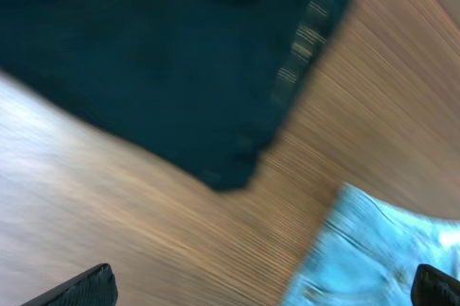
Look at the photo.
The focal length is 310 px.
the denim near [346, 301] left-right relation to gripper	Right.
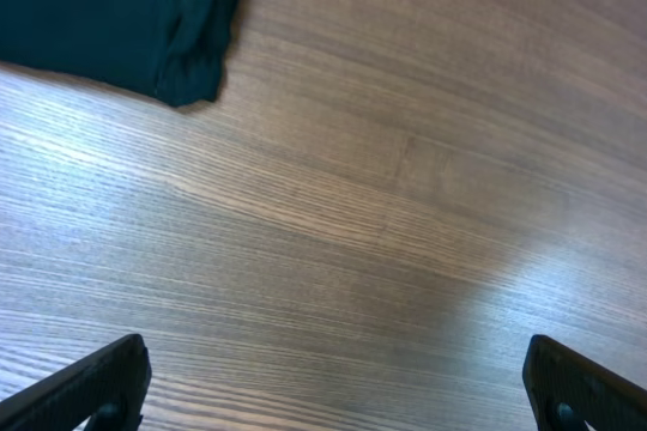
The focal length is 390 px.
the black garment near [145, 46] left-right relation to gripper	Left.
